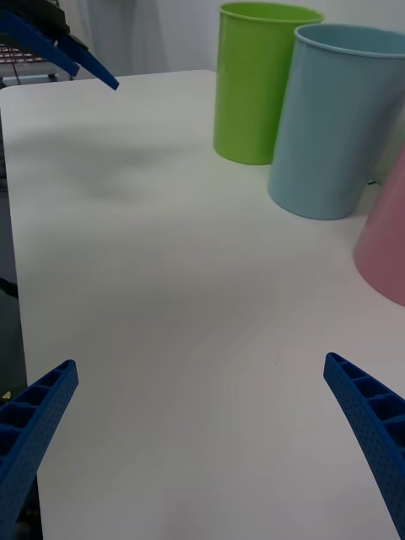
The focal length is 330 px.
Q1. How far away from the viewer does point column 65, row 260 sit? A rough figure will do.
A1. 42 cm.

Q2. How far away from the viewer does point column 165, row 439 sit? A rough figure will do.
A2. 28 cm.

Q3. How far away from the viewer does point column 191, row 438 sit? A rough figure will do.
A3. 28 cm.

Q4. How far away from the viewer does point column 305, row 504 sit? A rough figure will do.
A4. 25 cm.

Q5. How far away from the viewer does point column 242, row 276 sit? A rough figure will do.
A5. 42 cm.

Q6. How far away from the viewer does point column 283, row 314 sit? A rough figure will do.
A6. 38 cm.

